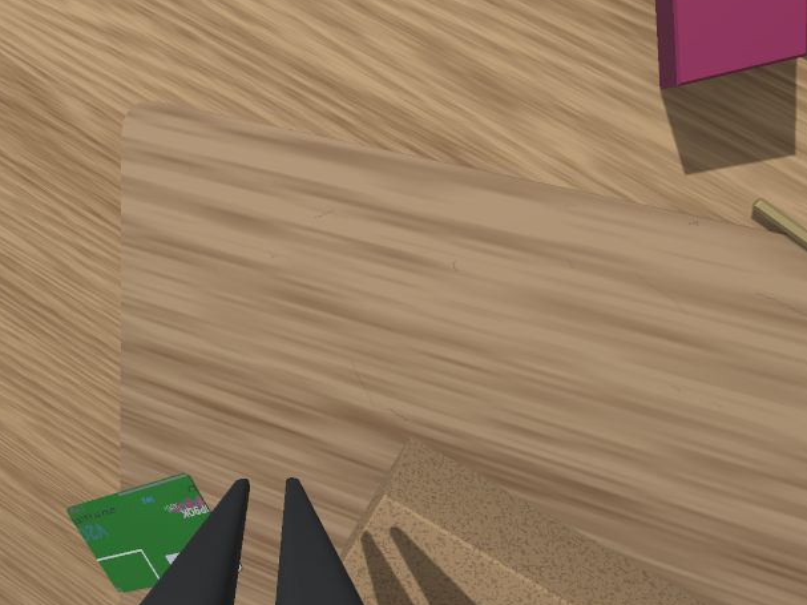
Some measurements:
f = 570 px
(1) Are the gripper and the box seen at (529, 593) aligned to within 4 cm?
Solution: No
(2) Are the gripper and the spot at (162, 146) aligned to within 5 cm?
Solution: No
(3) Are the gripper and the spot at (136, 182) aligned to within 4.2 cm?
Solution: No
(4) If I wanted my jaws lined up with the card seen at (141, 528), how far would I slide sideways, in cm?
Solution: Left: 7.7 cm
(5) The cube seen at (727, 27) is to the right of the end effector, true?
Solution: Yes
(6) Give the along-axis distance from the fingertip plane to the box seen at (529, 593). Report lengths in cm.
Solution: 0.7 cm
